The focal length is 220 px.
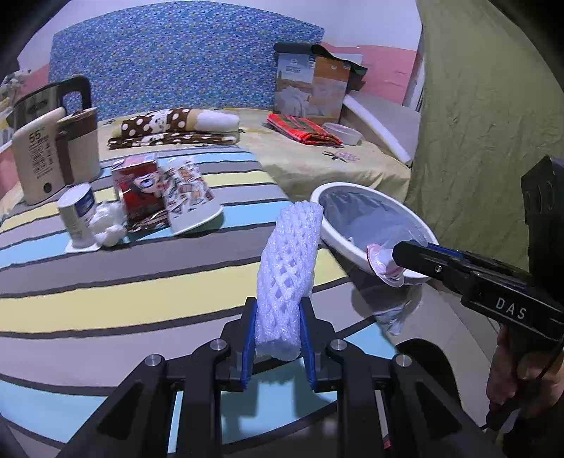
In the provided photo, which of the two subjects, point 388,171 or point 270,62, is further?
point 270,62

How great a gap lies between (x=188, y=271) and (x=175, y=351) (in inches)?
3.07

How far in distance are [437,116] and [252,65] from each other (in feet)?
3.84

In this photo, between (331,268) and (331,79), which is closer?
(331,268)

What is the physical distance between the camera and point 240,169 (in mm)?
366

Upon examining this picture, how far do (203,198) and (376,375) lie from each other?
0.700 feet

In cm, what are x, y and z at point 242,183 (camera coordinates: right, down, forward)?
(-5.9, -9.9, 32.8)

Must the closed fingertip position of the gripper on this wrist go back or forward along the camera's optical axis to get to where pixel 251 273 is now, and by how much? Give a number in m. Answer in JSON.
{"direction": "forward", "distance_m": 0.070}

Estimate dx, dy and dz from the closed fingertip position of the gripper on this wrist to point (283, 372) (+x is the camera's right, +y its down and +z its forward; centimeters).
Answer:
(0.3, 5.5, 0.7)

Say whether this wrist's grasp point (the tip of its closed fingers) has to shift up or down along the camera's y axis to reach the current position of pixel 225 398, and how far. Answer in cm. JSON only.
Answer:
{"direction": "down", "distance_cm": 6.5}

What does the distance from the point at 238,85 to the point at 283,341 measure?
5.118 ft

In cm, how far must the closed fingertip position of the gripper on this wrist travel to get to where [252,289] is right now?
6.2

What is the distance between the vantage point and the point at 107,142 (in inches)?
22.77

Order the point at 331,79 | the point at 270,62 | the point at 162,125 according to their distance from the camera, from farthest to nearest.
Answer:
the point at 270,62 > the point at 331,79 > the point at 162,125

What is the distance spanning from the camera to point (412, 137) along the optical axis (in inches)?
33.75

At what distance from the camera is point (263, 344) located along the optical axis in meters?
0.10

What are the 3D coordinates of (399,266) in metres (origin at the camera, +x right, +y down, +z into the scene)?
(0.086, 0.014, 0.139)

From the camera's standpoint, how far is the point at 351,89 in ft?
3.70

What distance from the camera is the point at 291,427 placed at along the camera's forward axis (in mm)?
106

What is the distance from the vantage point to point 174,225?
214 millimetres

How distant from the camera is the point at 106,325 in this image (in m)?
0.13

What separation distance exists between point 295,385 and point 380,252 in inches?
4.74

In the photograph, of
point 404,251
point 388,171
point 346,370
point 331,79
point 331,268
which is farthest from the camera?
point 331,79

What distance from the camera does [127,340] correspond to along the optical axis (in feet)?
0.41

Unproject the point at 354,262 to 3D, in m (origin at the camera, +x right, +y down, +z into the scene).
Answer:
(0.088, 0.019, 0.246)

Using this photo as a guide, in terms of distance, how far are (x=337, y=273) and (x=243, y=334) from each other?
0.16 metres

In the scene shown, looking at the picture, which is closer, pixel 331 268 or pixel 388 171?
pixel 331 268
